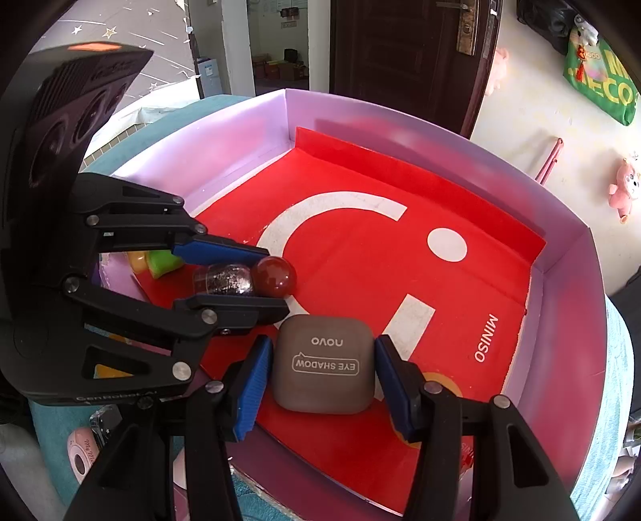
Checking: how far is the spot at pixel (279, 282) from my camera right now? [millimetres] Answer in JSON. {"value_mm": 124}
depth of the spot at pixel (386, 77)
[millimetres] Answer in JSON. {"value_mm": 693}
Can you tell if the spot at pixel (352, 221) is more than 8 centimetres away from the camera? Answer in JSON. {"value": true}
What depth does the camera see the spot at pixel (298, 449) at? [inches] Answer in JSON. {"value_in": 3.8}
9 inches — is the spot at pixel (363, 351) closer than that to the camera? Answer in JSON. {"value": true}
